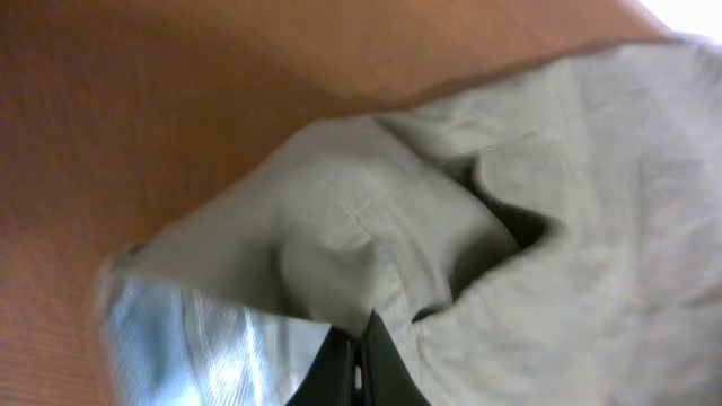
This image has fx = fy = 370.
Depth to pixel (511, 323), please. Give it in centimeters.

19.8 centimeters

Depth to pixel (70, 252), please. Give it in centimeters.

13.2 centimeters

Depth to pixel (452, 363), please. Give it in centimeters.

18.1 centimeters

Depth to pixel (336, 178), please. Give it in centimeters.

16.8 centimeters

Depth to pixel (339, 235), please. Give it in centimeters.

16.5 centimeters

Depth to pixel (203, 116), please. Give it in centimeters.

15.8 centimeters

